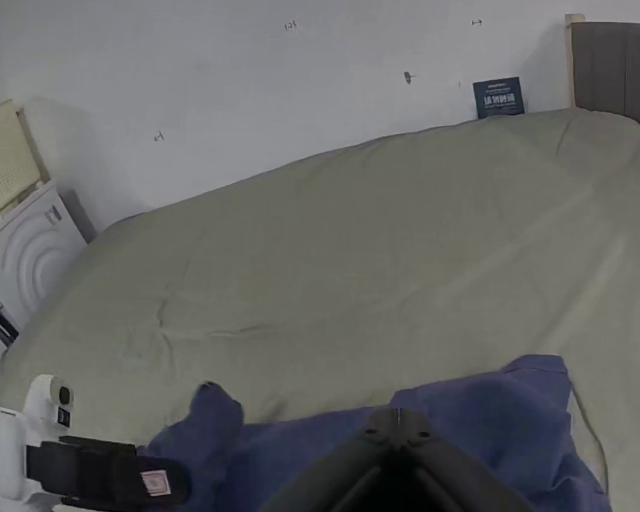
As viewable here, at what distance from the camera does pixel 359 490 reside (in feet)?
0.214

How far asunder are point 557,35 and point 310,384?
1.306 meters

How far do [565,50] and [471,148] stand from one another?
65.7 centimetres

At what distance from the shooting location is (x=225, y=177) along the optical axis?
131.8cm

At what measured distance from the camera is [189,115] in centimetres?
119.8

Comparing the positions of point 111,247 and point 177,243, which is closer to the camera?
point 177,243

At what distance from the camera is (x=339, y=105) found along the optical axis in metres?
1.114

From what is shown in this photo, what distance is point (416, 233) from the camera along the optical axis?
0.530 meters

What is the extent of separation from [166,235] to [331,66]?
2.460 feet

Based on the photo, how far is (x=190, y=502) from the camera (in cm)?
21.2

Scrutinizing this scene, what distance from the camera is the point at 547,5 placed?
77.1cm

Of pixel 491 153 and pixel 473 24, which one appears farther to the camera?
pixel 473 24

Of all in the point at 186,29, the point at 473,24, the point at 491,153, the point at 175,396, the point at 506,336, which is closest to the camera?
the point at 506,336

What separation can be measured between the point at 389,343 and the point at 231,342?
230 millimetres

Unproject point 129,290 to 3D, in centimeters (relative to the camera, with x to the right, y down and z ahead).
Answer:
(-45.9, 7.7, 74.4)

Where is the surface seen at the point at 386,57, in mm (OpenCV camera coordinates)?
(190, -665, 1001)

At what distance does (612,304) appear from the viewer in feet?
0.928

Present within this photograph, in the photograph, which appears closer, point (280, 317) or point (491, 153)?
point (280, 317)

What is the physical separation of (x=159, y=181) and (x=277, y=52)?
2.357ft

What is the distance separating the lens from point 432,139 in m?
0.921

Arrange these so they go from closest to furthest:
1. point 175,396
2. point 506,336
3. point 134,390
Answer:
1. point 506,336
2. point 175,396
3. point 134,390

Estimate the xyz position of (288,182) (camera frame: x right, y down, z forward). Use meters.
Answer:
(-0.097, -0.214, 0.993)
